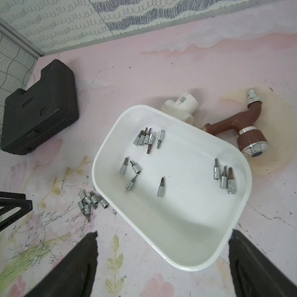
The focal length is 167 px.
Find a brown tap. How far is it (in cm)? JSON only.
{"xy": [233, 123], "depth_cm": 27.3}
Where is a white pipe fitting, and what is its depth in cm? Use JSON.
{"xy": [180, 105], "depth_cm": 30.6}
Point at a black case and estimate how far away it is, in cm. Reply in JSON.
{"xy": [38, 110], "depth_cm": 43.5}
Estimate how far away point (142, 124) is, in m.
0.35
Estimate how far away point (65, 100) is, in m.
0.43
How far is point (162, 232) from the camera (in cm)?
26.6
